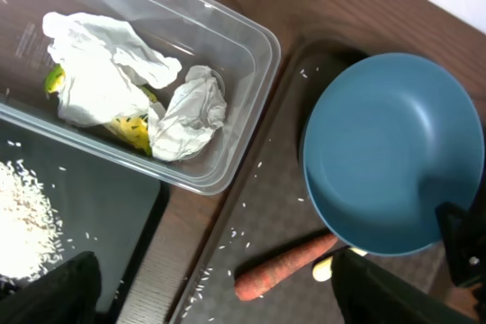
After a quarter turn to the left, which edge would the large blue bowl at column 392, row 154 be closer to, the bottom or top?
top
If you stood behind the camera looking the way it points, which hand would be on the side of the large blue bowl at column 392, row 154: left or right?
right
